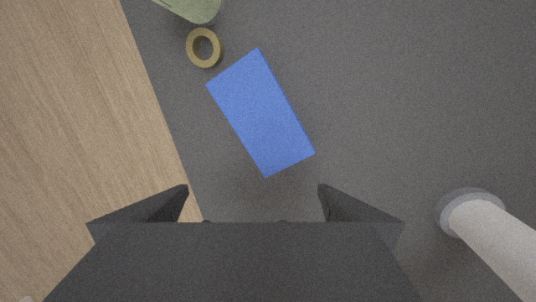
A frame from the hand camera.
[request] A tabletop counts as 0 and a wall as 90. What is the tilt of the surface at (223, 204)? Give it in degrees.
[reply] Around 0°
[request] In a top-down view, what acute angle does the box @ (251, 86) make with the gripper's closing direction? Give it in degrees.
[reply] Around 59°
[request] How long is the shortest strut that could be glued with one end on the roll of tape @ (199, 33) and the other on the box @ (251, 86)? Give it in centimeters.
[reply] Around 1.9 cm
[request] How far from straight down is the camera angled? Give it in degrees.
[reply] Around 21°
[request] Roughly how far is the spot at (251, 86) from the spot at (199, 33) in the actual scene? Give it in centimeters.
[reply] Around 10.6 cm
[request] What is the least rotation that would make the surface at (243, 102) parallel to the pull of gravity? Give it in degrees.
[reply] Around 90°
